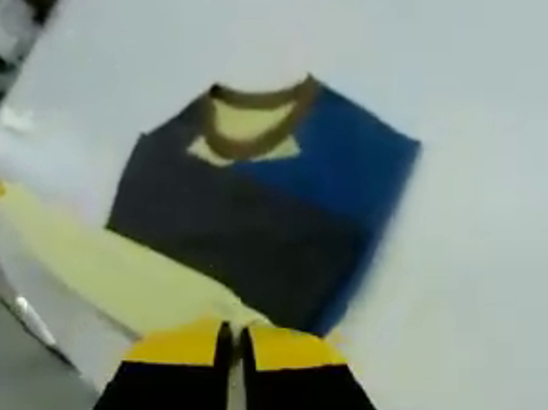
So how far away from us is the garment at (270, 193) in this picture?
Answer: ~12.0 inches.
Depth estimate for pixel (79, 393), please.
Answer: ~15.0 inches.
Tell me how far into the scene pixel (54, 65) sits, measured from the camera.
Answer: ~40.8 inches.
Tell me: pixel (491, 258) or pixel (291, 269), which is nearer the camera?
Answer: Pixel (491, 258).
